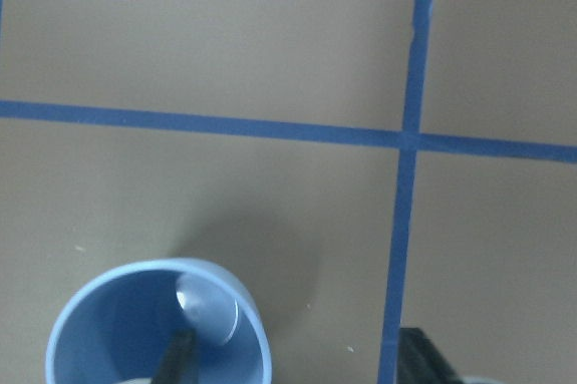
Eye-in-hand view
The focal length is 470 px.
Prompt: What's the left-right separation from the fingertips to the cup at pixel <113, 330>?
A. 3 inches left B. 3 inches right
Response: A. 3 inches left

